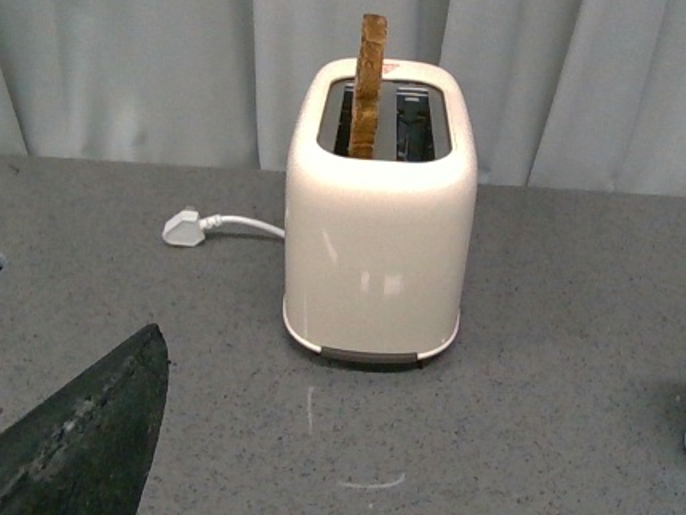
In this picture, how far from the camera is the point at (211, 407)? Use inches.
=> 17.7
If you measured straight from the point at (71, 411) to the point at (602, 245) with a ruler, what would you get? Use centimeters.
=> 61.9
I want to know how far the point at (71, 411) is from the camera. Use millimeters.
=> 79
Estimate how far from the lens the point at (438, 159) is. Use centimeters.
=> 41.3
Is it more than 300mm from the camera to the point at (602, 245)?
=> Yes.
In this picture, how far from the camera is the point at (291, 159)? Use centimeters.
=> 41.9
